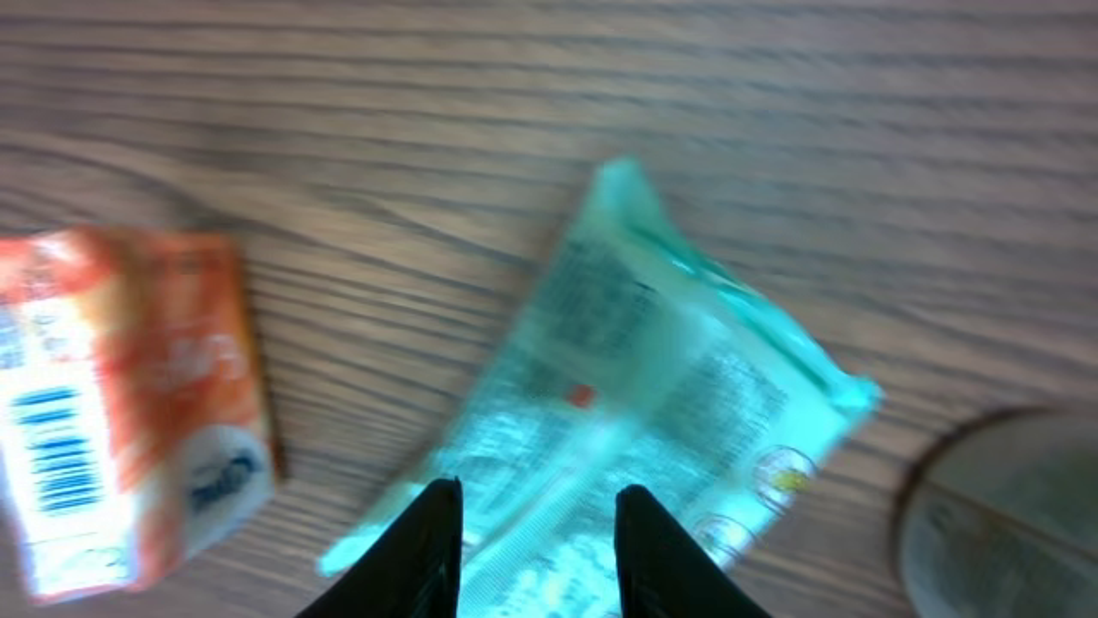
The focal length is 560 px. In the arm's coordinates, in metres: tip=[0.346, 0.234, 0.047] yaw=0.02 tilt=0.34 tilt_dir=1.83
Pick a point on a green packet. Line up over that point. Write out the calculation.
Green packet: at (657, 385)
Where the gripper would land: (557, 439)
Offset right in the image ~ 0.022 m
Offset up in the image ~ 0.015 m
Image right, in the arm's axes = (cos(yaw), sin(yaw)) = (cos(0.02), sin(0.02)) = (1.000, 0.020)
Image up, in the arm's axes = (-sin(yaw), cos(yaw)) = (-0.020, 1.000)
Move = offset right * image right + offset up * image up = 0.022 * (1.000, 0.020) + 0.015 * (-0.020, 1.000) = (0.022, 0.015) m
New position = tip + move = (0.346, 0.234) + (0.022, 0.015) = (0.368, 0.249) m
Distance to move = sqrt(0.022**2 + 0.015**2) = 0.027 m
Lined up to begin with (within 0.02 m)? 0.027 >= 0.02, so no
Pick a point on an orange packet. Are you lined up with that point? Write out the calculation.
Orange packet: at (134, 421)
Where the gripper would land: (557, 439)
Offset right in the image ~ -0.087 m
Offset up in the image ~ 0.009 m
Image right, in the arm's axes = (cos(yaw), sin(yaw)) = (cos(0.02), sin(0.02)) = (1.000, 0.020)
Image up, in the arm's axes = (-sin(yaw), cos(yaw)) = (-0.020, 1.000)
Move = offset right * image right + offset up * image up = -0.087 * (1.000, 0.020) + 0.009 * (-0.020, 1.000) = (-0.087, 0.007) m
New position = tip + move = (0.346, 0.234) + (-0.087, 0.007) = (0.259, 0.241) m
Distance to move = sqrt((-0.087)**2 + 0.007**2) = 0.087 m
Lined up (within 0.02 m)? 0.087 >= 0.02, so no
